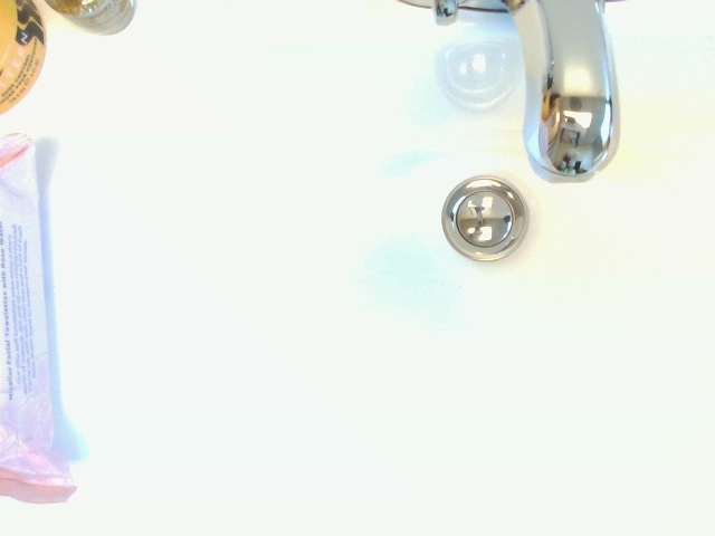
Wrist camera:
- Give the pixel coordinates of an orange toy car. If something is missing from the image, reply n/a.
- n/a
- Depth reading at the point at x=264, y=219? Give it in centimeters. Roughly is fine. Say it as you would aloud.
- forty-seven centimetres
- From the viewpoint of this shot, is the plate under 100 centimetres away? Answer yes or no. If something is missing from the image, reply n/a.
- n/a
